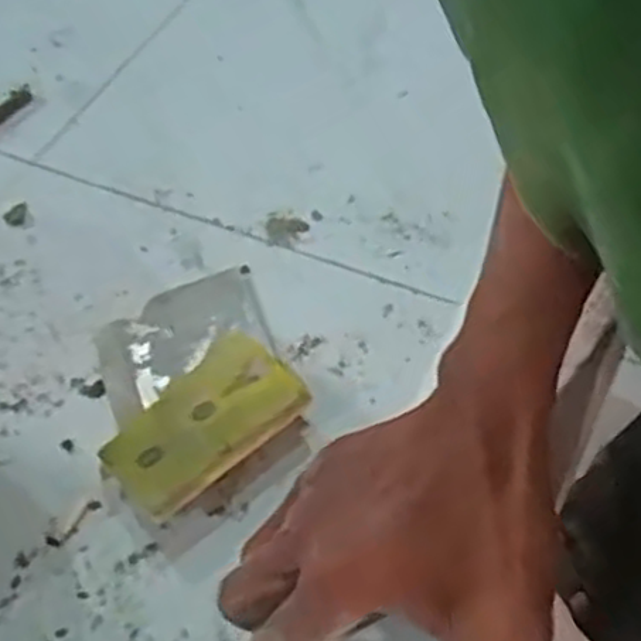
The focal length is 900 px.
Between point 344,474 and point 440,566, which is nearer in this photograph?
point 440,566

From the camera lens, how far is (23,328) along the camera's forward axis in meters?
0.626

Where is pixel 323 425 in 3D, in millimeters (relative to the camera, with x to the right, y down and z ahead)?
(5, 62, 569)

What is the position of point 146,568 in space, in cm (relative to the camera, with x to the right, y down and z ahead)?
(-8.9, 13.1, 53.3)

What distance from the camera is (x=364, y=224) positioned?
650 mm

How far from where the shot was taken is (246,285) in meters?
0.626

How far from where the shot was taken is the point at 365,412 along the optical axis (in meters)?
0.570

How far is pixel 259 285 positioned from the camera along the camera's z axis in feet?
2.056

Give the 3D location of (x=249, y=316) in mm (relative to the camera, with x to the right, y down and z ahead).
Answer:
(-43, -5, 614)

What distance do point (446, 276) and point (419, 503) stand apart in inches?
11.17

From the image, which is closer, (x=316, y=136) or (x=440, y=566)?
(x=440, y=566)

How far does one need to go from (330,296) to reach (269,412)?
120 millimetres

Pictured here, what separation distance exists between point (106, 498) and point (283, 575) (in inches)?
7.82

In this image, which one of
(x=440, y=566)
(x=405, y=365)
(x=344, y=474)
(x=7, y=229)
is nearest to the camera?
(x=440, y=566)

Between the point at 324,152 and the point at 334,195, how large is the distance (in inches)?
1.92

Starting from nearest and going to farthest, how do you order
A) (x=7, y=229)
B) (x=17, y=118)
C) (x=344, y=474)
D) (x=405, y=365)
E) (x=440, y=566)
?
1. (x=440, y=566)
2. (x=344, y=474)
3. (x=405, y=365)
4. (x=7, y=229)
5. (x=17, y=118)

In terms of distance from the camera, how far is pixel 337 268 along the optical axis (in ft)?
2.080

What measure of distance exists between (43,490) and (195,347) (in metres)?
0.115

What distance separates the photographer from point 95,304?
2.057 feet

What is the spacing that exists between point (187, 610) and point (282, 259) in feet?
0.758

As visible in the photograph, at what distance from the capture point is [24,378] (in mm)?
607

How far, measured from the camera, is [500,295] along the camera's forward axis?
37.3cm
